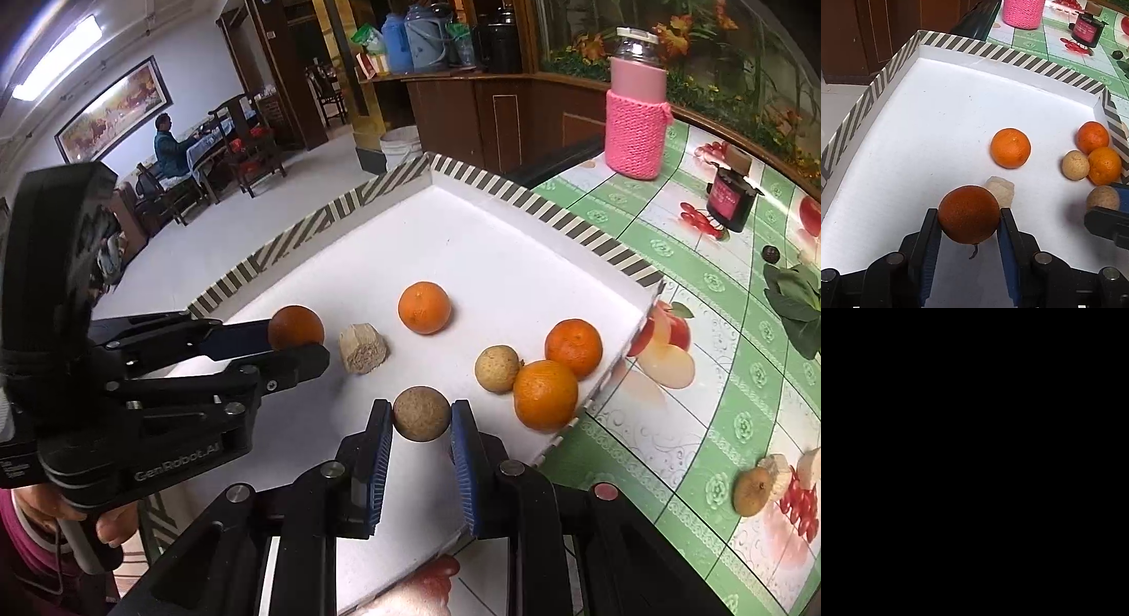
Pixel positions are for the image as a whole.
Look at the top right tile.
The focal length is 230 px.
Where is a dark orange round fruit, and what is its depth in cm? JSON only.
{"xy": [969, 219], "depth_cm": 10.3}
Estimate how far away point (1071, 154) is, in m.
0.170
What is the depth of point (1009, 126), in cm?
20.3
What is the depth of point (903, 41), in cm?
129.4
